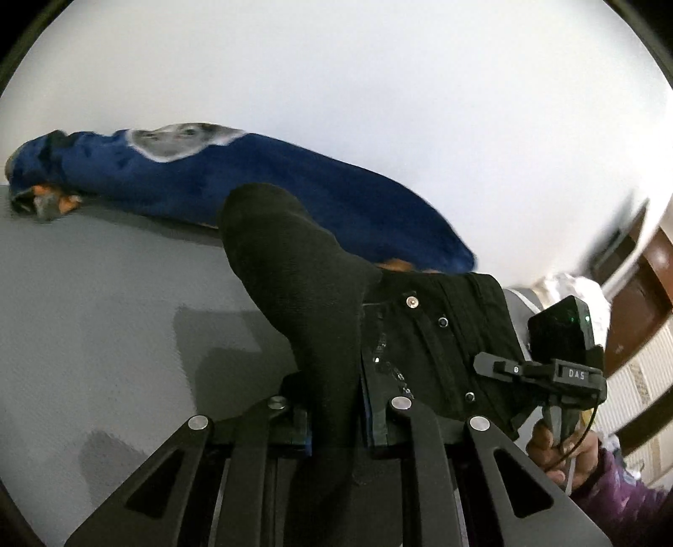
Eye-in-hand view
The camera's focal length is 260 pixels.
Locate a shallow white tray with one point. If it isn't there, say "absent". absent
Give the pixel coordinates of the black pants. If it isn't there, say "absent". x=303, y=269
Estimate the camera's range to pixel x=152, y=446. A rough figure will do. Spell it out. Twelve centimetres
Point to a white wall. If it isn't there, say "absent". x=378, y=84
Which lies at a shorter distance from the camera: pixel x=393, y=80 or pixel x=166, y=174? Pixel x=166, y=174
